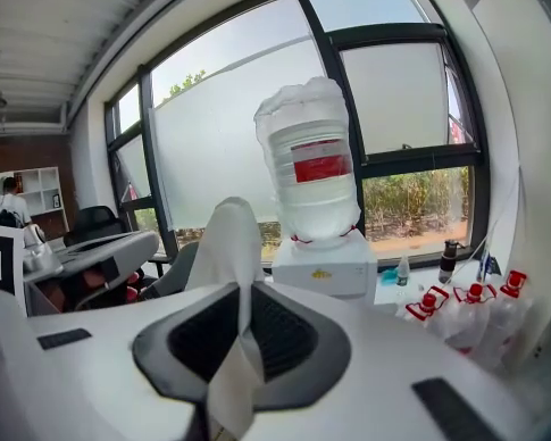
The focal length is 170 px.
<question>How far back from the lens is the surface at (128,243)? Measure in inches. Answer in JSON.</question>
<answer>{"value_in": 4.6}</answer>
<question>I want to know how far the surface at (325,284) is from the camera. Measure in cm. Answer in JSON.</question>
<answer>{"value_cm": 47.7}</answer>
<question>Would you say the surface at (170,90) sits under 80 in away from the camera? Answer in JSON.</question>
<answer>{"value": true}</answer>
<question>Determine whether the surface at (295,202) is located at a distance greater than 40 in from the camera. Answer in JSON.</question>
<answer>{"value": false}</answer>
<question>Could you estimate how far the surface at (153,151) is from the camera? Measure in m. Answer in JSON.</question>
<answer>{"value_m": 1.322}</answer>
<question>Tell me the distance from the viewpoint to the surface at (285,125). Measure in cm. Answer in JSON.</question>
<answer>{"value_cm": 41.8}</answer>
